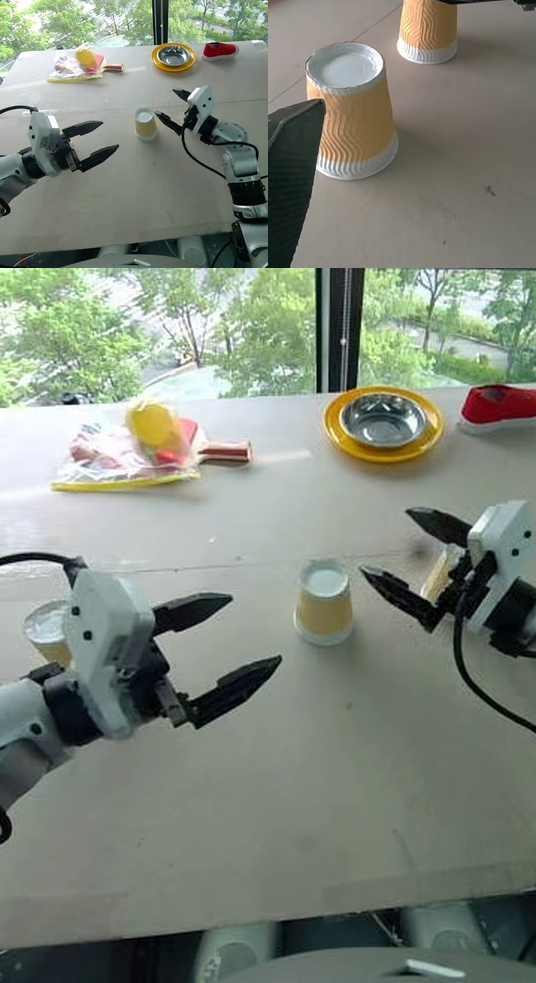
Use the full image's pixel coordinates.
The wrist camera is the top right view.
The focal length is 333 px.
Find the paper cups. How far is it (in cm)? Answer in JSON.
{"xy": [350, 113], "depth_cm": 22.2}
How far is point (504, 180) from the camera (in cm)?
25.2
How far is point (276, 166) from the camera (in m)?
0.067
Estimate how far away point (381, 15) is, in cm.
43.7
